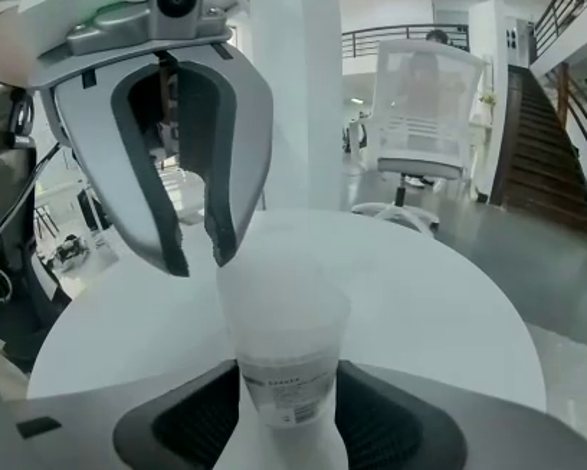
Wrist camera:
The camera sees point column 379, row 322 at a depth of 181 millimeters.
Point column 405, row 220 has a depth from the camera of 1095 millimeters.
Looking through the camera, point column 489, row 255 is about 901 millimeters away.
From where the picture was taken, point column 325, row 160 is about 765 millimeters away.
